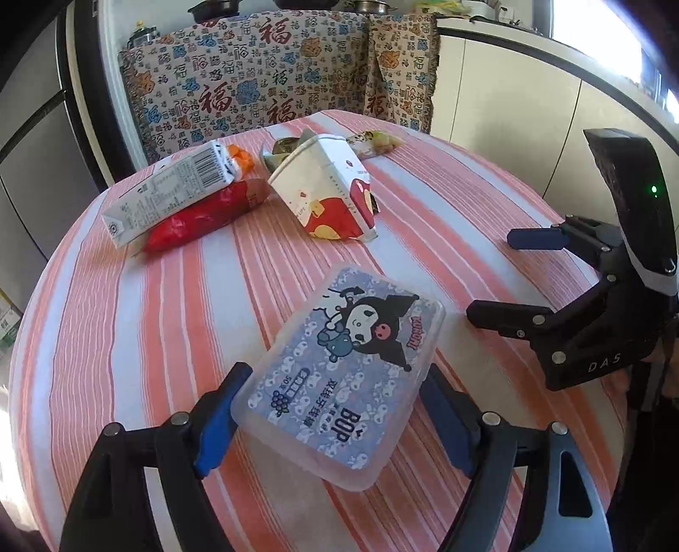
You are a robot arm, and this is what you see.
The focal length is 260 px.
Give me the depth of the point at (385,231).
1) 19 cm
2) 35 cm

1)

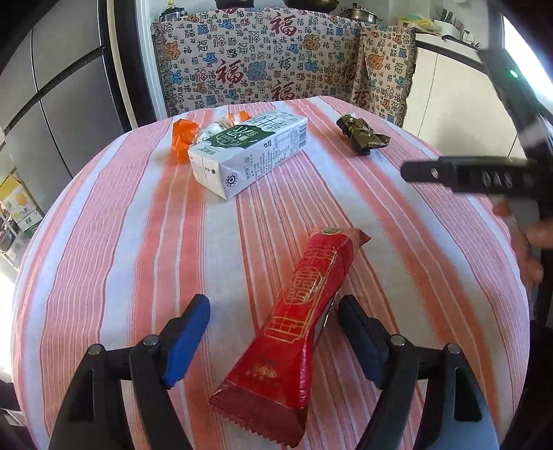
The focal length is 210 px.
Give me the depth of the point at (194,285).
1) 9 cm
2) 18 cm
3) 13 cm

3)

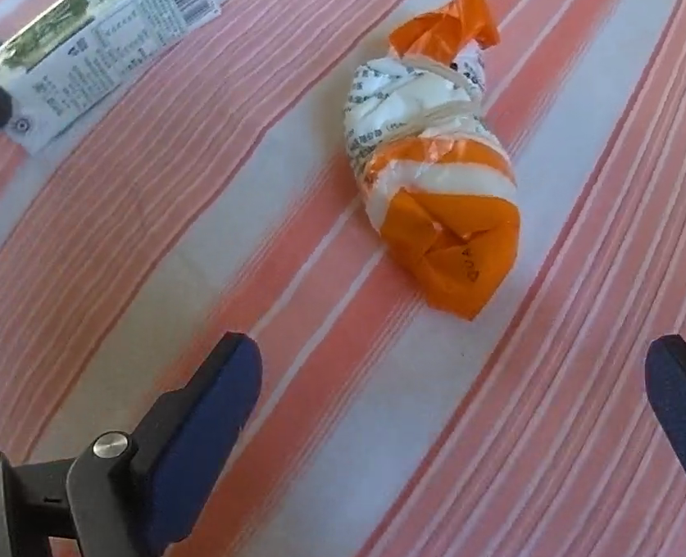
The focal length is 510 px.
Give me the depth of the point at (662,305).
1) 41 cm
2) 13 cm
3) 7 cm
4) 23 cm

2)

